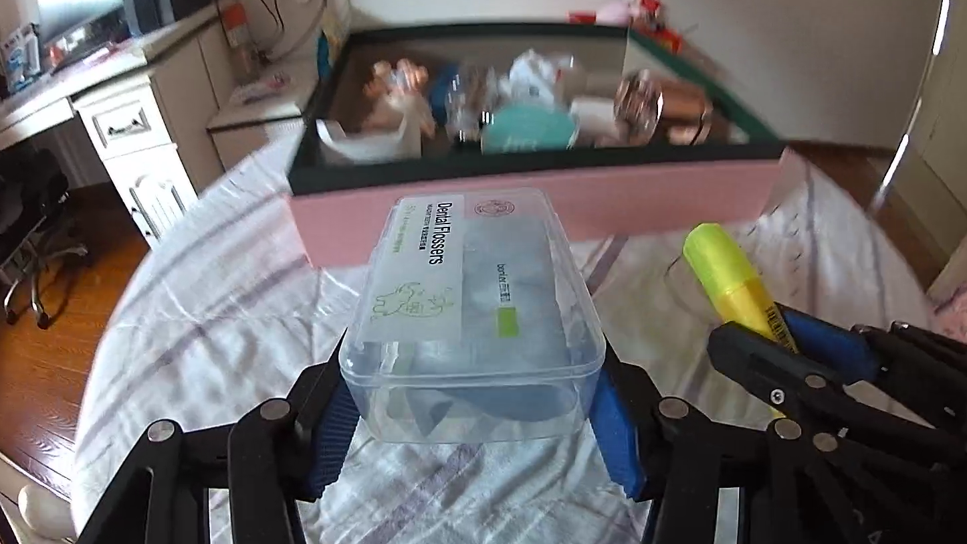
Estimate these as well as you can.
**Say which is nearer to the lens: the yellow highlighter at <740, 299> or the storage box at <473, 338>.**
the storage box

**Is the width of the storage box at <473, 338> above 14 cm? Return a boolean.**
false

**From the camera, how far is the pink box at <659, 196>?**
20.0 cm

